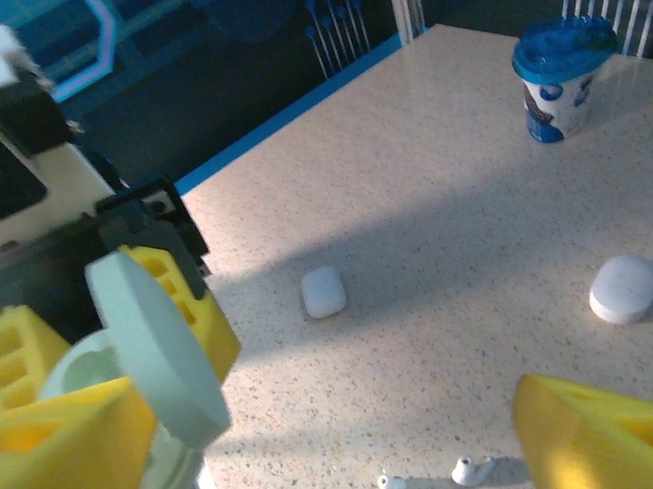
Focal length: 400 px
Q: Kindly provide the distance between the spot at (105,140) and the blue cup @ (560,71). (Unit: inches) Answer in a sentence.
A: The distance from the spot at (105,140) to the blue cup @ (560,71) is 25.5 in.
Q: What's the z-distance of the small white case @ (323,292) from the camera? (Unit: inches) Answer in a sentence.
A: Seen from the camera, the small white case @ (323,292) lies at a depth of 16.5 in.
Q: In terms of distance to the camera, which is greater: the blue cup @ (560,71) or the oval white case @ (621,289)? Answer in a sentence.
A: When the blue cup @ (560,71) and the oval white case @ (621,289) are compared by camera distance, the farther is the blue cup.
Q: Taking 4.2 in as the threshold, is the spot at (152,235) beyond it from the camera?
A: Yep.
